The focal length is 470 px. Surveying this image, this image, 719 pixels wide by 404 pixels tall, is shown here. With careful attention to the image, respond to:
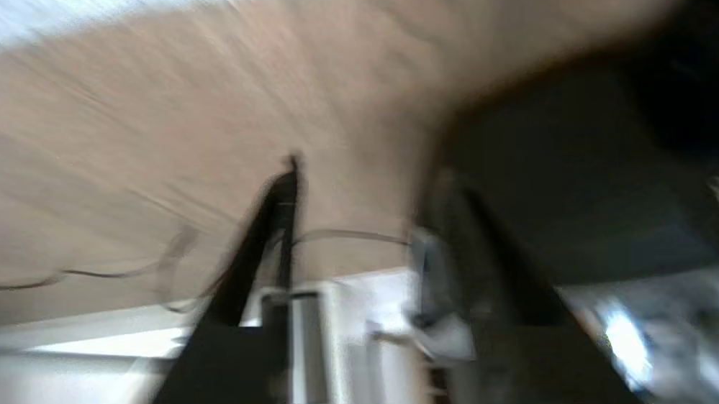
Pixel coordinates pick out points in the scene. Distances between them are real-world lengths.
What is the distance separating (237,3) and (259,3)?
17 millimetres

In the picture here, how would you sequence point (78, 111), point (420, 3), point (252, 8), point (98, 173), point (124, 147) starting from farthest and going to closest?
point (98, 173) > point (124, 147) > point (78, 111) > point (420, 3) > point (252, 8)

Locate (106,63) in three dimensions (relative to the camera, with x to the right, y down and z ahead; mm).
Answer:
(-219, -119, 386)

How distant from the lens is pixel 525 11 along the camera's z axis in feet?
1.395

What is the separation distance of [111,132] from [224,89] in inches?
5.61

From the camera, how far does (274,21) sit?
15.03 inches

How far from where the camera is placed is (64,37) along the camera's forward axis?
0.345m

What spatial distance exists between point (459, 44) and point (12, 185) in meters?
0.545

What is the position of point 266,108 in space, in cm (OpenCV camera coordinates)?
(-10.2, -10.1, 49.7)

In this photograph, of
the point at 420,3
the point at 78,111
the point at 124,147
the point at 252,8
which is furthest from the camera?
the point at 124,147

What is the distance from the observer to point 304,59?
1.431ft

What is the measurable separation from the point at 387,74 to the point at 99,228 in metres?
0.509

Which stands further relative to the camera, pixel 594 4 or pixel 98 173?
pixel 98 173

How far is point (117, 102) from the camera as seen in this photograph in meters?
0.440

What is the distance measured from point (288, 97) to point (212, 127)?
96 millimetres

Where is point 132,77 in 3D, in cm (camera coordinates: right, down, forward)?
(-20.7, -11.3, 40.8)

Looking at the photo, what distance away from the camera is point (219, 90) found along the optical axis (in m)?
0.452

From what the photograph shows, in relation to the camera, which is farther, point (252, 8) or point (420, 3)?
point (420, 3)

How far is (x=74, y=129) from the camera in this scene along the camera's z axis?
468 millimetres

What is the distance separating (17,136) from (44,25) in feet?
0.621

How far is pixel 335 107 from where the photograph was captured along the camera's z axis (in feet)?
1.706

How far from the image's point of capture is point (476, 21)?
429 millimetres

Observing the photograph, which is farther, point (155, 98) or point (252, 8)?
point (155, 98)
